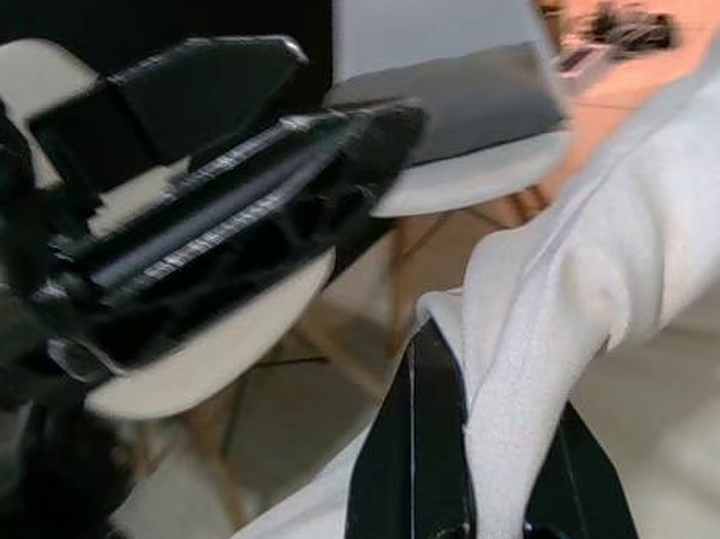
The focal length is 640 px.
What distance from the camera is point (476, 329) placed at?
3.35 inches

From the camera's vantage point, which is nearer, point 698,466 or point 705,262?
point 705,262

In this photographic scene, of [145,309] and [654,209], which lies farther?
[145,309]

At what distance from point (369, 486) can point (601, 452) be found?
1.04 inches

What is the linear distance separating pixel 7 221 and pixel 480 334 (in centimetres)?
8.8

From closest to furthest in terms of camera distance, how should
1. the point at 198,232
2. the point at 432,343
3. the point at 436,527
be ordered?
the point at 436,527
the point at 432,343
the point at 198,232

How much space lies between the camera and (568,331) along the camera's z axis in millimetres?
74

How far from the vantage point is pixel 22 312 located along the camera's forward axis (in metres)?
0.109

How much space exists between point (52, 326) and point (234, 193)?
0.122ft

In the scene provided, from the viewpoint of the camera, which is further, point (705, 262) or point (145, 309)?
point (145, 309)

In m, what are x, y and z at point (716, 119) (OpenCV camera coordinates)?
(0.053, -0.023, 0.091)

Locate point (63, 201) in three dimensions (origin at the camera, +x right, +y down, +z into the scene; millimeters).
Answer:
(-71, -17, 159)

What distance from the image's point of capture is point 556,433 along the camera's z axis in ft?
0.234

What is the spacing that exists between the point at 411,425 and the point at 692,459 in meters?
0.068

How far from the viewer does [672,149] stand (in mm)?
89

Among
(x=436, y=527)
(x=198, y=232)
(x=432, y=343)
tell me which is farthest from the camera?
(x=198, y=232)

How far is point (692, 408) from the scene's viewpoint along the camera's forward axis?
0.380 ft

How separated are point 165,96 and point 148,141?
0.045 ft

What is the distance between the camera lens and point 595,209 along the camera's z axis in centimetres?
8.4

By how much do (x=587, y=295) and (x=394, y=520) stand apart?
3.4 centimetres

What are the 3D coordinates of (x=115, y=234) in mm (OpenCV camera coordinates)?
(-42, -6, 114)

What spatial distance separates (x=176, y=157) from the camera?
0.186m

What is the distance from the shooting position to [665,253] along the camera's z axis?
80 mm
